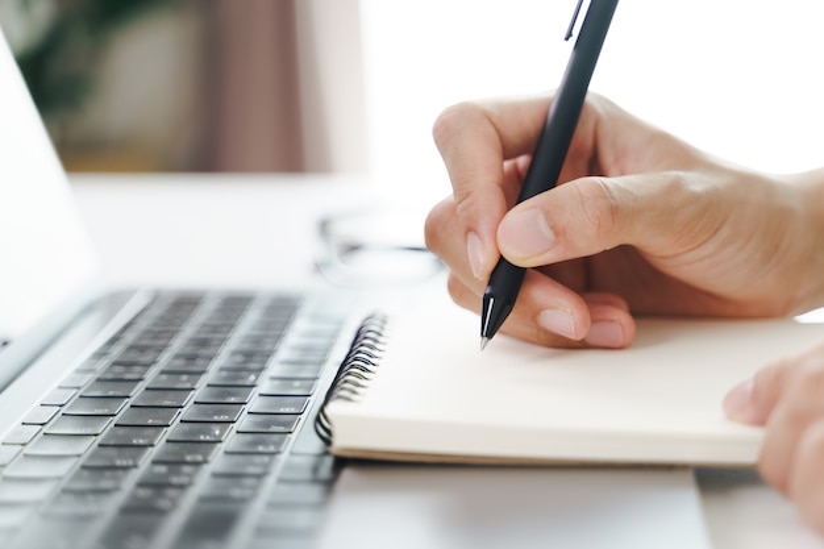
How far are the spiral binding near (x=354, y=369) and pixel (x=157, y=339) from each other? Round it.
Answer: Approx. 13 centimetres.
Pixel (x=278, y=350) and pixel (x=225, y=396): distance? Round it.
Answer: Approx. 6 centimetres.
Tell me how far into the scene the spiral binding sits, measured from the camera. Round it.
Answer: Approx. 51 centimetres.
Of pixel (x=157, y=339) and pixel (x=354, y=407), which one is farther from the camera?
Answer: Pixel (x=157, y=339).
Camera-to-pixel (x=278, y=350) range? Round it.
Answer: Approx. 58 centimetres.
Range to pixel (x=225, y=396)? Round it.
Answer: Approx. 53 centimetres.
